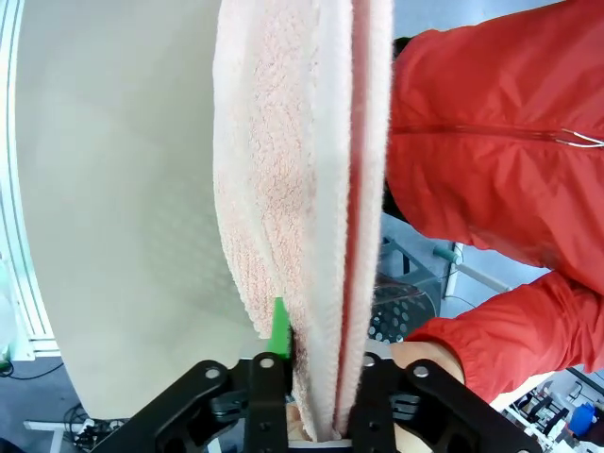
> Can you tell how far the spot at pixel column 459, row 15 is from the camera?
About 1.51 m.
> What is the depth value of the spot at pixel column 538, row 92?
That's 0.32 m.
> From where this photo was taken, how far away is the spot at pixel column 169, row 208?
It's 0.48 m away.
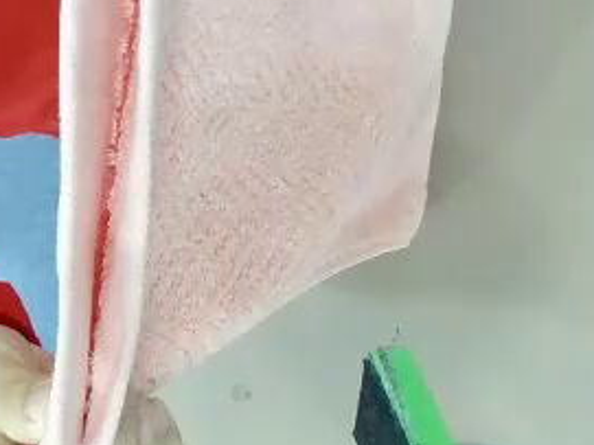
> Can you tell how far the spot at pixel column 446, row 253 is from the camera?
About 0.61 m.
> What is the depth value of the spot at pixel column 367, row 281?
That's 0.64 m.
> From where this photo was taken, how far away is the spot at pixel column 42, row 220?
It's 2.00 m away.
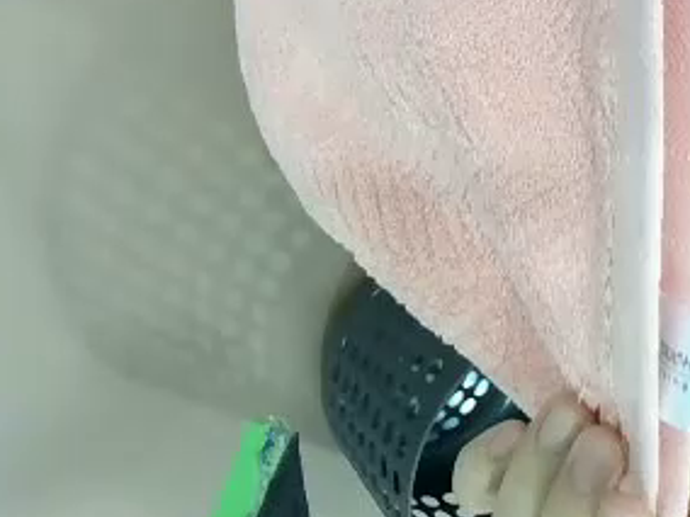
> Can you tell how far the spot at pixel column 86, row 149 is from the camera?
About 0.55 m.
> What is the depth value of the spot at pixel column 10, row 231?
That's 0.54 m.
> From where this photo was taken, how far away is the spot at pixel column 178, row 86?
It's 0.56 m away.
